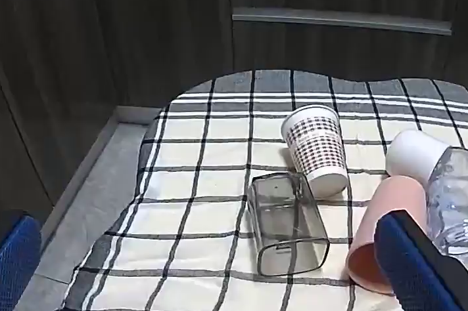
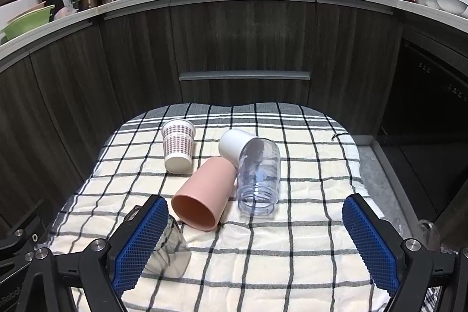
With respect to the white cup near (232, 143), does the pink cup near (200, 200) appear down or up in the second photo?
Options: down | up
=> down
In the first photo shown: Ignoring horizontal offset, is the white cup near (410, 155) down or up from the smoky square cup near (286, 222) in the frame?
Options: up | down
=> up
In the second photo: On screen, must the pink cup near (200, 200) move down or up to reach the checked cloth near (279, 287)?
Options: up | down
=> down
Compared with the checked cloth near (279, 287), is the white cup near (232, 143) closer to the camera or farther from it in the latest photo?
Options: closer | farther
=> farther
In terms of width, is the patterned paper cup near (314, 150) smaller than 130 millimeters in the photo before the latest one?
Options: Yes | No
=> Yes
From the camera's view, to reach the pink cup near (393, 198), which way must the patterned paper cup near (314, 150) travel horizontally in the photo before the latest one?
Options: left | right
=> right
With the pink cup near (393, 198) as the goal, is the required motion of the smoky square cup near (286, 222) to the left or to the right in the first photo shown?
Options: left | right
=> right
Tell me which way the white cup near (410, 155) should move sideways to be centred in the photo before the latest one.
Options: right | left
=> left
